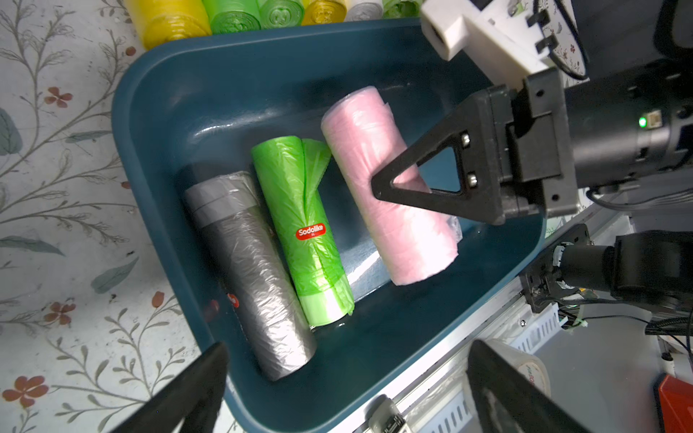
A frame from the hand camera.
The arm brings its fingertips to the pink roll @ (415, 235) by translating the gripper 1.8 inches right, 0.1 inches up and 3.0 inches forward.
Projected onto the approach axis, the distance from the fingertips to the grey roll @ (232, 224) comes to 3.5 inches.
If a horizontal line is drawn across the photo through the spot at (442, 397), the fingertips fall above it.
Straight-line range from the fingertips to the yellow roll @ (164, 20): 8.8 inches.
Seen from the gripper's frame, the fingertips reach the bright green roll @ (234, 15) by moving 3.4 inches left, 5.3 inches up and 6.9 inches forward.
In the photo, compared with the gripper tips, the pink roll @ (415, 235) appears higher.
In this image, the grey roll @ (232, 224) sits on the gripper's left.
